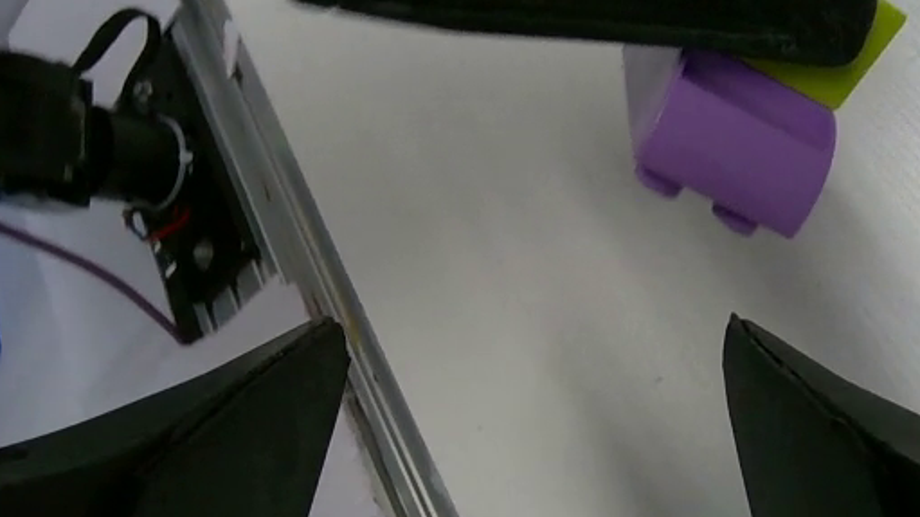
[request] Hand placement for shoving the yellow-green brick near (829,87) toward the gripper: right or left side of it, from the camera's view?
[reply] Right
[request] Which way should the wrist camera pan, right or left, to push the yellow-green brick near (829,87) out of the image soonest?
[reply] Left
